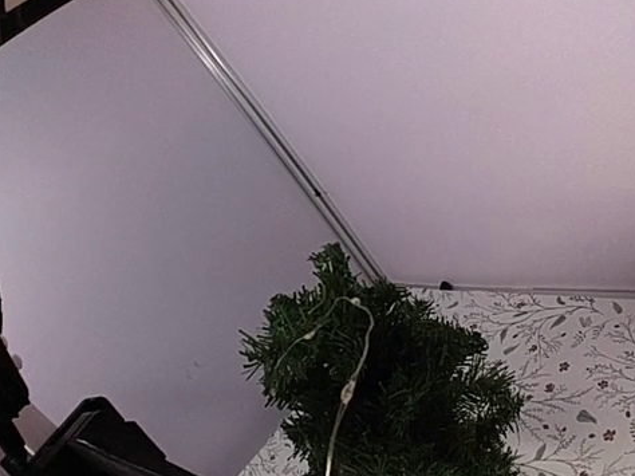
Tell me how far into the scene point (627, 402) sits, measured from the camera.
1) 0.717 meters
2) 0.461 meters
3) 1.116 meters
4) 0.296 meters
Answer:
2) 0.461 meters
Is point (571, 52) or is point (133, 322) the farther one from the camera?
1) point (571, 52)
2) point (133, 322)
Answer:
2) point (133, 322)
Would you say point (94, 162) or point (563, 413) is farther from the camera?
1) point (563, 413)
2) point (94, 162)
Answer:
2) point (94, 162)
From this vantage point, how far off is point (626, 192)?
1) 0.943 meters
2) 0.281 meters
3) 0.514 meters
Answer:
3) 0.514 meters
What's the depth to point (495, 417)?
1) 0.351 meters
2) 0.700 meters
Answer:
1) 0.351 meters
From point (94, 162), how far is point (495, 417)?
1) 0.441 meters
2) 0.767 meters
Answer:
2) 0.767 meters
